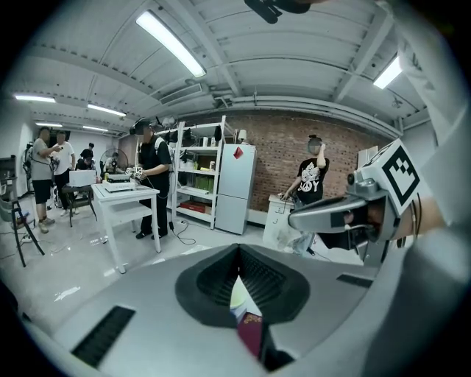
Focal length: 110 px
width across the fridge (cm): 55
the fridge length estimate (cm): 148
